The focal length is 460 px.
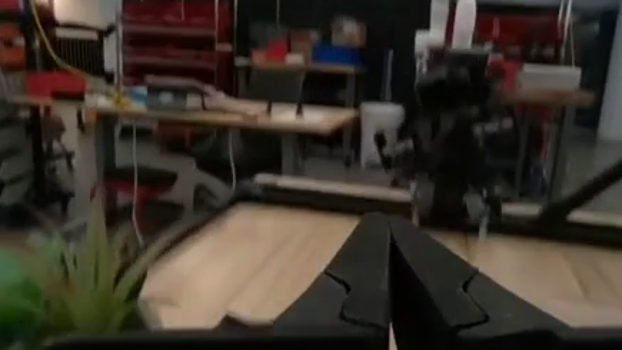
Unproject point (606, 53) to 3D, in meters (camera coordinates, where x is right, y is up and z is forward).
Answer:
(3.012, 1.236, 4.432)

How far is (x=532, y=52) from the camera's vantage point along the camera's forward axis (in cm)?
351.2

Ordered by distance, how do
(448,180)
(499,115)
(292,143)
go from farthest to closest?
(292,143), (448,180), (499,115)

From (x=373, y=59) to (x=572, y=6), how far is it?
2.077m

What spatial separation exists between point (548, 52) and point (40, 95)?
3.581 m

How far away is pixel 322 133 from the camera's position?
7.257 ft

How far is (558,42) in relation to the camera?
136.19 inches

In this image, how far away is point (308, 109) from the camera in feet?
9.094

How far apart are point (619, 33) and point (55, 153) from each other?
5298 mm

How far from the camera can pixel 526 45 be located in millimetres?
3528

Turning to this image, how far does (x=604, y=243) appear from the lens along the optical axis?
2.302 feet

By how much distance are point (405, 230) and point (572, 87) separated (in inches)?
97.17

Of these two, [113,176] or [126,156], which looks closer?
[113,176]

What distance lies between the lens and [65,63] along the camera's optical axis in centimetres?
307.9

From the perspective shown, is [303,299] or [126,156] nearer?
[303,299]

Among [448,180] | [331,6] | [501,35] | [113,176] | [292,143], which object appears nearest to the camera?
[448,180]

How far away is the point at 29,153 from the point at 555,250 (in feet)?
11.215

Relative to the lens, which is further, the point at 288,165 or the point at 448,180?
the point at 288,165

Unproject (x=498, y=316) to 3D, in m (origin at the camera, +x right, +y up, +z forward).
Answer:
(0.025, -0.019, 0.061)

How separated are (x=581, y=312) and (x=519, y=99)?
77.77 inches

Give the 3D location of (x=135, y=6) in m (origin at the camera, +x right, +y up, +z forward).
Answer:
(-1.912, 1.847, 5.130)

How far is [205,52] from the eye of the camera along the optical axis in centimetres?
504.6

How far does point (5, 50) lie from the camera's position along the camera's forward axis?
2907mm
